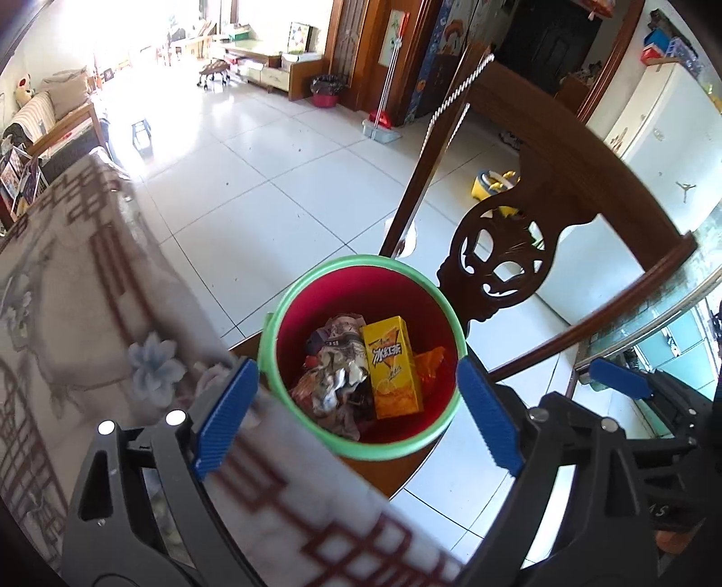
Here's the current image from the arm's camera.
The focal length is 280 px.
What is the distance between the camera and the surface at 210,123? That's 167.4 centimeters.
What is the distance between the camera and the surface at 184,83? That's 214.6 centimeters.
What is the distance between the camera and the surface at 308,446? That's 19.0 centimeters.
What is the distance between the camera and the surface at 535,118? That's 26.6 centimeters.
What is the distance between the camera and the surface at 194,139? That's 154.5 centimeters.
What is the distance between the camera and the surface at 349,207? That's 138.7 centimeters.
